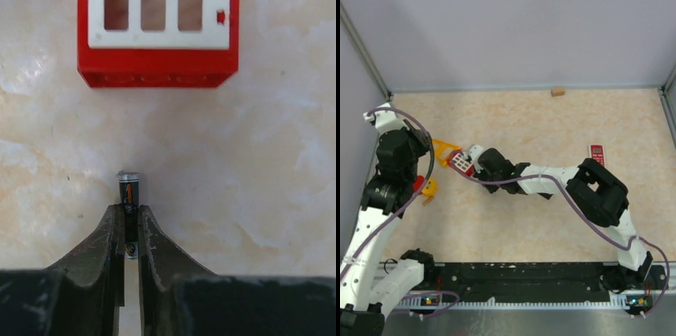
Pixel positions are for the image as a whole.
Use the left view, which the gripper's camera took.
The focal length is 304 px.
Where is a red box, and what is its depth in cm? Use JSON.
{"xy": [157, 69], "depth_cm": 11.9}
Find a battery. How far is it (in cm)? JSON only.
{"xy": [129, 191], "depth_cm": 14.3}
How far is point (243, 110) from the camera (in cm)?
15.1
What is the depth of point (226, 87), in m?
0.15
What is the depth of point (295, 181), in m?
0.15
